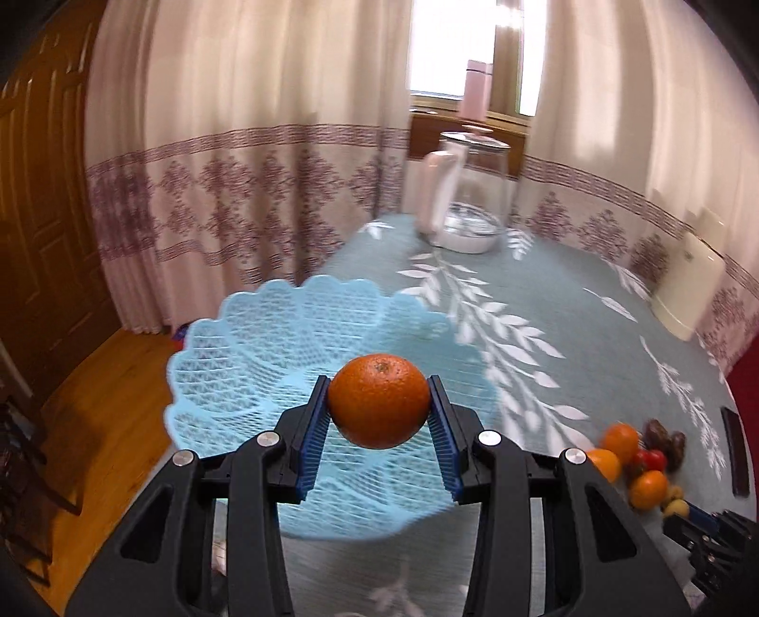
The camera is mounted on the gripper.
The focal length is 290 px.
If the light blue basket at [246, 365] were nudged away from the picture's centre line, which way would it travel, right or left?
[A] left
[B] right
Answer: A
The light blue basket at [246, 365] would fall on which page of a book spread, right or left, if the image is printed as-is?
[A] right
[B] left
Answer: B
